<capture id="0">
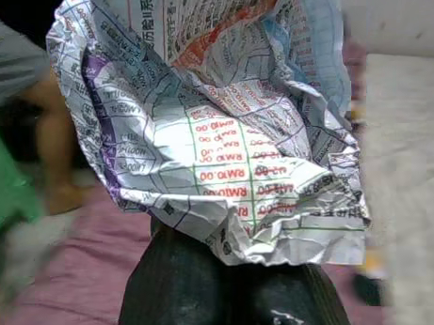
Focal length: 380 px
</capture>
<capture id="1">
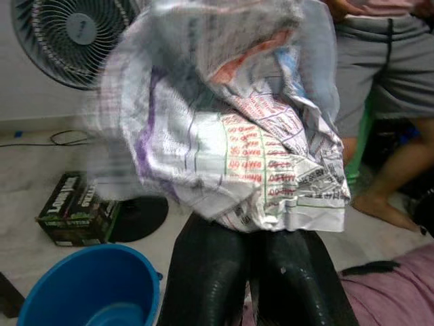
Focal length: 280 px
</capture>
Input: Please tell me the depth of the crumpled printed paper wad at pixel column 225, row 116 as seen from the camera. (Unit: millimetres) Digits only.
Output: 83
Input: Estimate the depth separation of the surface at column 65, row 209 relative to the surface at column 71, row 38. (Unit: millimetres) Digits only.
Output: 289
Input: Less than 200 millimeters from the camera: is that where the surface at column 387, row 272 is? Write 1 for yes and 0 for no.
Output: 0
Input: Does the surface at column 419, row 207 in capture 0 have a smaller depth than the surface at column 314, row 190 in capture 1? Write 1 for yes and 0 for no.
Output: 0
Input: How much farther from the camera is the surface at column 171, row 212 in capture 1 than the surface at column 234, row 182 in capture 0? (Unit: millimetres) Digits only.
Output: 993
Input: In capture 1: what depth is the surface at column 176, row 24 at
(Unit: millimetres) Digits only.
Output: 67
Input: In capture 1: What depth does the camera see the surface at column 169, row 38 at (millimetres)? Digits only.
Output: 70
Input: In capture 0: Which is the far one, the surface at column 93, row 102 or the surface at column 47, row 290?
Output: surface at column 47, row 290
